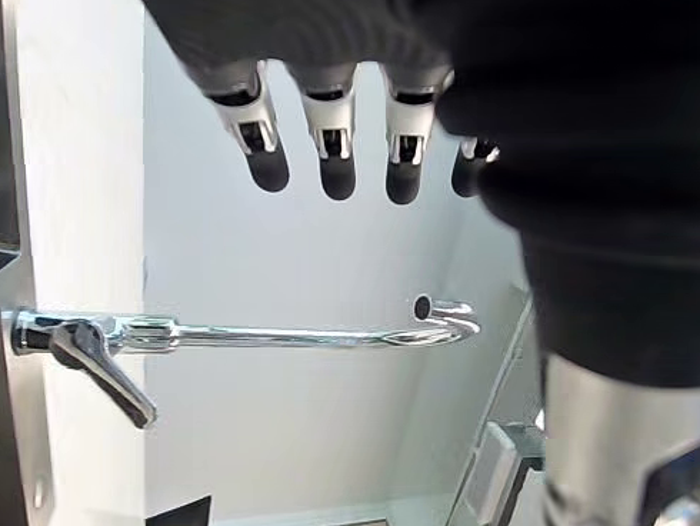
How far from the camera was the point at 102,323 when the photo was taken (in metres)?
0.386

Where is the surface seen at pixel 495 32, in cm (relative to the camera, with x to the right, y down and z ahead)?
(1.6, -2.6, 4.6)

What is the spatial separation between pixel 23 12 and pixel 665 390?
1.756 ft

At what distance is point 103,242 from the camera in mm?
749

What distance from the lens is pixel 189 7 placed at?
0.067 meters

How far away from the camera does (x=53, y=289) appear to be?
545 mm

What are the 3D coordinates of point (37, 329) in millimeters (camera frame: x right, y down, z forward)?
(-239, 51, 365)

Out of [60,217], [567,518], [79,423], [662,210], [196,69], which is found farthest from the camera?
[79,423]

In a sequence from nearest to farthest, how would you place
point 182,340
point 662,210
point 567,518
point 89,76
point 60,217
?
point 662,210, point 567,518, point 182,340, point 60,217, point 89,76

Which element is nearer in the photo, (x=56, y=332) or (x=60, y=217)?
(x=56, y=332)

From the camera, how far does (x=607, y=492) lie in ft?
0.197

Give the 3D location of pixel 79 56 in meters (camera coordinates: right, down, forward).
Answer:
(-0.330, -0.254, 0.559)

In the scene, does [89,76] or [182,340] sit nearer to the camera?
[182,340]

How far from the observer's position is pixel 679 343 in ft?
0.153

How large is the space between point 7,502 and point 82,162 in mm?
393

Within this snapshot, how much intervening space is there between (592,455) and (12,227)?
446mm

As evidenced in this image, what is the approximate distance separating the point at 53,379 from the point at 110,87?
0.445m

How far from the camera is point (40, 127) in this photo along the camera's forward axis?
18.39 inches

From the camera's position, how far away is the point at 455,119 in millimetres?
59

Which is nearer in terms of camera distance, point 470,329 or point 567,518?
point 567,518

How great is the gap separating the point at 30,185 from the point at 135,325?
7.35 inches

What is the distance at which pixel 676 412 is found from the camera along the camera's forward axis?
2.00 inches
